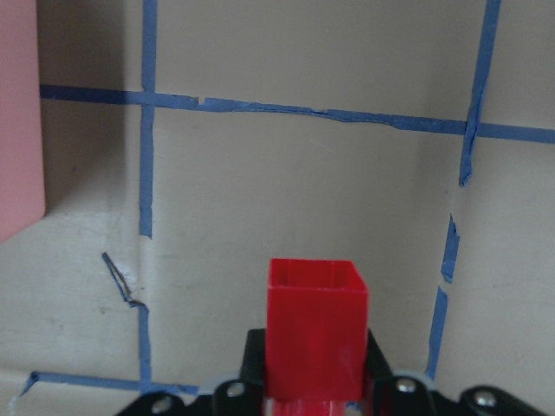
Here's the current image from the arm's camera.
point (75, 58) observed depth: 0.288 metres
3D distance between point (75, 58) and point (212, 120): 0.106 metres
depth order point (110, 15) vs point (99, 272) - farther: point (99, 272)
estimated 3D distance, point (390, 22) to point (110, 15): 0.195 metres
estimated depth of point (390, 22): 0.278 metres
